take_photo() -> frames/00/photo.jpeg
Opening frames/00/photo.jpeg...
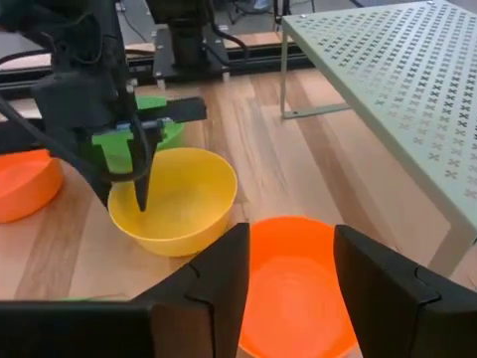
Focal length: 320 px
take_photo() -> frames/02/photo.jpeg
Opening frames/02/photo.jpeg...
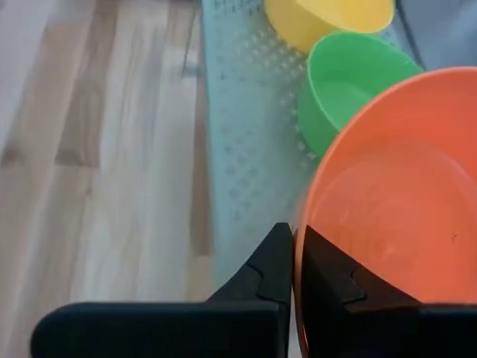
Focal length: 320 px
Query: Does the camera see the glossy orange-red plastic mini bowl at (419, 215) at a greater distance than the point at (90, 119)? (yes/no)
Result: no
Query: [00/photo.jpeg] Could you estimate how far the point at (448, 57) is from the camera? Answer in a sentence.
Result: Measured from the camera, the point at (448, 57) is 280 mm away.
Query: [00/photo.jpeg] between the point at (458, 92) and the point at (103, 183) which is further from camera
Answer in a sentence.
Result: Of the point at (458, 92) and the point at (103, 183), the one with the larger depth is the point at (103, 183).
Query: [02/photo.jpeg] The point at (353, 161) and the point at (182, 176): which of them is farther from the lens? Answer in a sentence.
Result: Between the point at (182, 176) and the point at (353, 161), the one that lies farther from the camera is the point at (182, 176).
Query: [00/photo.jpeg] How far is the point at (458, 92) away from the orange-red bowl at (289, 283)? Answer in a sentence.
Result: distance from the point at (458, 92) to the orange-red bowl at (289, 283) is roughly 207 mm
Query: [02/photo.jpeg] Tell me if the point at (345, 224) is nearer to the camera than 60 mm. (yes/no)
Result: no
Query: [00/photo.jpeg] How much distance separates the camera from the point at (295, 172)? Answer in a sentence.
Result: Along the camera's viewing axis, the point at (295, 172) is 382 mm out.
